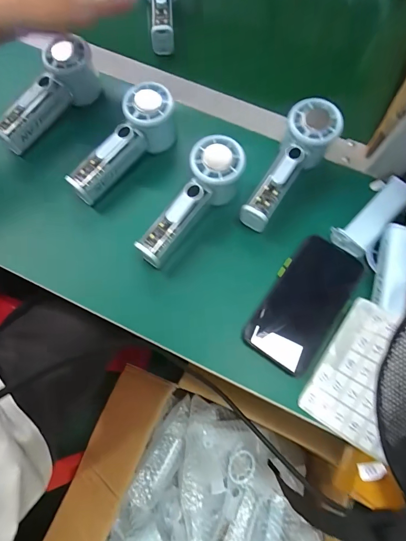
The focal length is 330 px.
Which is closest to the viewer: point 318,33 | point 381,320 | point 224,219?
point 381,320

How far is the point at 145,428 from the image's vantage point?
24.42 inches

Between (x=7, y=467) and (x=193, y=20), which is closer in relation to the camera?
(x=7, y=467)

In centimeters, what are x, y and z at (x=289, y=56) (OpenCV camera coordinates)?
(27.7, -69.2, 110.4)

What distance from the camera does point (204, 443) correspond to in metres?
0.592

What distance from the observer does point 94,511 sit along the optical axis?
1.951 feet

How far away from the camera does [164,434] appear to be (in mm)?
656

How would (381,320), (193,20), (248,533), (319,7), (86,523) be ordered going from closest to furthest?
(381,320), (248,533), (86,523), (193,20), (319,7)

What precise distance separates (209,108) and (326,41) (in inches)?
33.78

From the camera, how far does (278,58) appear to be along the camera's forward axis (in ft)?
3.631

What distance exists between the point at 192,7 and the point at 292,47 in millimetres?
490

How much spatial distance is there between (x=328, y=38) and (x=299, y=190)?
0.920 m

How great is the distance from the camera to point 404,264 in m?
0.343

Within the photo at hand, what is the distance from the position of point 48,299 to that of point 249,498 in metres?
0.462

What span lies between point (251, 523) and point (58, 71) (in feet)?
2.314

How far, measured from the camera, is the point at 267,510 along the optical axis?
1.836 feet

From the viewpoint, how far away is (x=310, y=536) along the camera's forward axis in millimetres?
582

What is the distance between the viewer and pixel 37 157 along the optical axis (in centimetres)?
41.2

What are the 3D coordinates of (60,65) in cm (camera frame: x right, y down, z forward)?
(-16.9, -24.0, 38.5)

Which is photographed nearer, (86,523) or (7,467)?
(7,467)

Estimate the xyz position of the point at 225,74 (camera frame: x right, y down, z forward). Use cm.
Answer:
(7.1, -64.2, 110.2)

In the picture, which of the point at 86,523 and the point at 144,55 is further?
the point at 86,523

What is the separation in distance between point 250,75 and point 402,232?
1.006 metres
